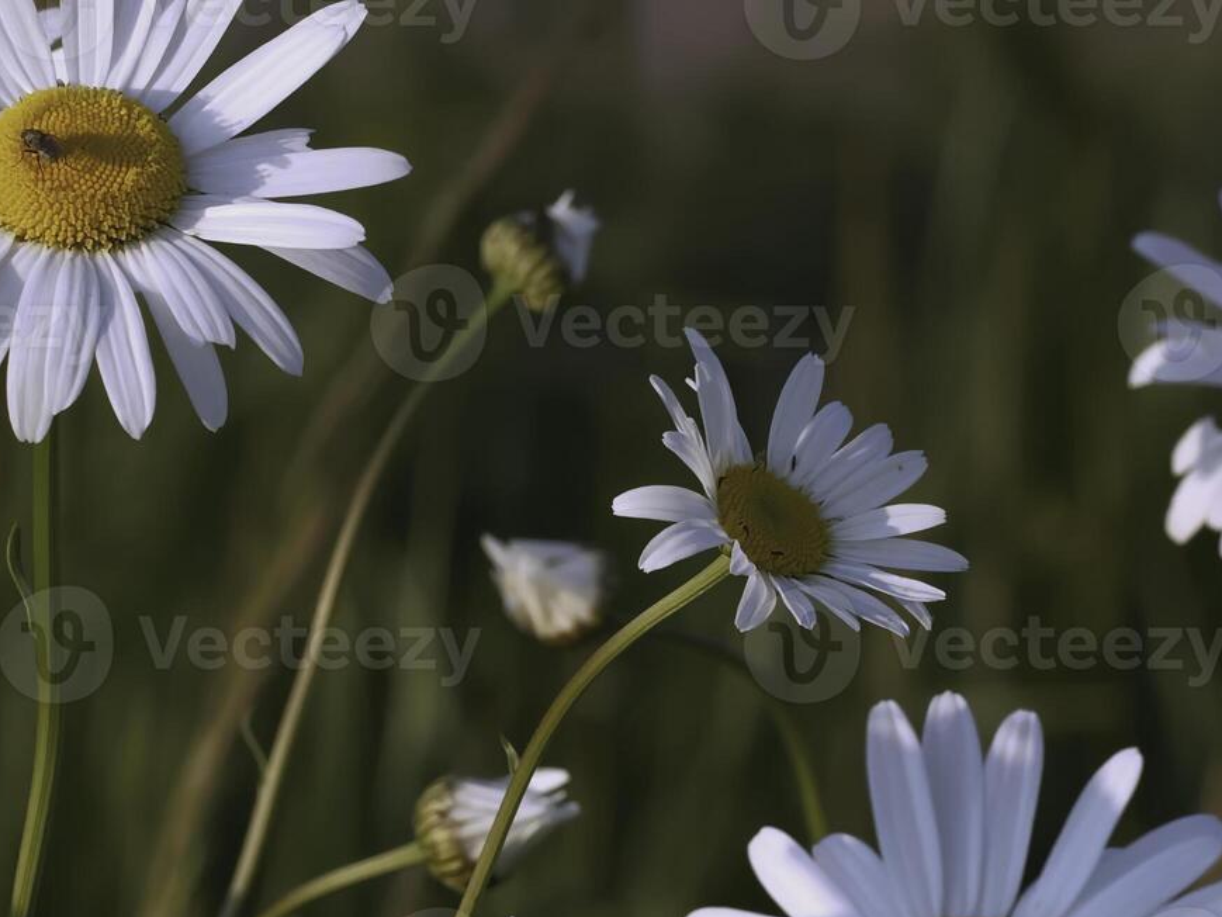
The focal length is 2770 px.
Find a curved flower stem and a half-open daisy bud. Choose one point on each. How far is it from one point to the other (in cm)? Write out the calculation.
Curved flower stem: at (318, 627), depth ≈ 22.0 cm
Half-open daisy bud: at (476, 813), depth ≈ 22.6 cm
Gap across the image ≈ 1.9 cm
Depth gap = 22.6 − 22.0 = 0.6 cm
Straight-line distance = √(gap across the image² + depth gap²) = √(1.9² + 0.6²) = 2.0 cm
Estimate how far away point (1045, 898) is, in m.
0.20
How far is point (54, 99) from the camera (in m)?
0.21
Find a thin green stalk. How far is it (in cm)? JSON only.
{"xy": [47, 736], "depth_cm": 20.4}
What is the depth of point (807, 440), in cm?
21.9
